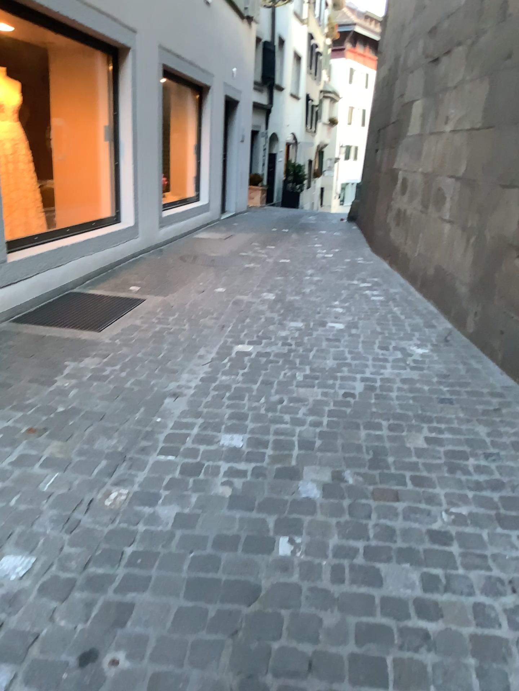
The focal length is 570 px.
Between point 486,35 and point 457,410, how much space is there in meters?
2.89

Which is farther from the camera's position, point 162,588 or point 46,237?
point 46,237

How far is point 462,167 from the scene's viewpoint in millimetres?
4352

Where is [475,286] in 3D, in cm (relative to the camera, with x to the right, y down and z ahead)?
(148, -35, 391)

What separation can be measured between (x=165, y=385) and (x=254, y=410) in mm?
526

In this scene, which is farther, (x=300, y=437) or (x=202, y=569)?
(x=300, y=437)

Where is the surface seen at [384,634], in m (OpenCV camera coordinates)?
(0.32, 0.77, 1.48)

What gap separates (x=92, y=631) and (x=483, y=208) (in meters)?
3.54

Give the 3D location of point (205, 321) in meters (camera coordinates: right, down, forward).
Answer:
(-0.37, -0.12, 3.98)

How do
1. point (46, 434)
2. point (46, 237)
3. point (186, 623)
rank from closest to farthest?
point (186, 623)
point (46, 434)
point (46, 237)

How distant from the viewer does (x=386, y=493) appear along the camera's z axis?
6.80ft

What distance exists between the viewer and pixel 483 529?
1897 millimetres

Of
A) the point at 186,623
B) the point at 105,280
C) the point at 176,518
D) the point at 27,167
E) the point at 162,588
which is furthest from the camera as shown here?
the point at 105,280

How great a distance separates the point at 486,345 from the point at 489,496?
1.74 m

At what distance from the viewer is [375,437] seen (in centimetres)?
247

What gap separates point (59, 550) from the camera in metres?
1.77

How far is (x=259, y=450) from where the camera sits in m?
2.36

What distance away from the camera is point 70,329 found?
3.67 meters

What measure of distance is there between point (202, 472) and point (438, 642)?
1037mm

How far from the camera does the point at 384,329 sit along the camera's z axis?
389cm

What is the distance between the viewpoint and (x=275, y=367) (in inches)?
126

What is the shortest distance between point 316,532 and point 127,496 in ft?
2.24

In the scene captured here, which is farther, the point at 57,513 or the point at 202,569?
the point at 57,513
